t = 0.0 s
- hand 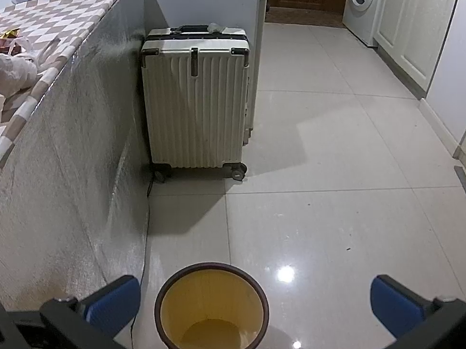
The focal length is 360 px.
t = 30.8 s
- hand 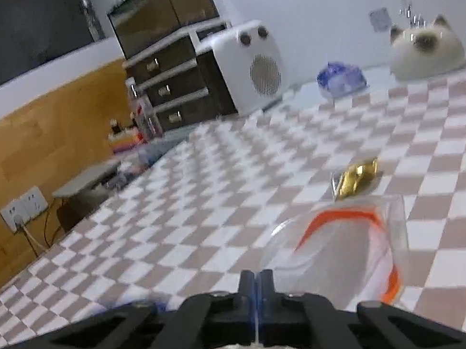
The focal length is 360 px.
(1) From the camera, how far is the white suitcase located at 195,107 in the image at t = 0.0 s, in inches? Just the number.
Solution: 44.9
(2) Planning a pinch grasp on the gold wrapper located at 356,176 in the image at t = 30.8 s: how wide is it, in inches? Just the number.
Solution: 1.3
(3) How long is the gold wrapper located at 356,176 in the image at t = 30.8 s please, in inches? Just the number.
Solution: 2.1
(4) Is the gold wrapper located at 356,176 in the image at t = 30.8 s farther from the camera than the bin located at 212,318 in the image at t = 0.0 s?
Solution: no
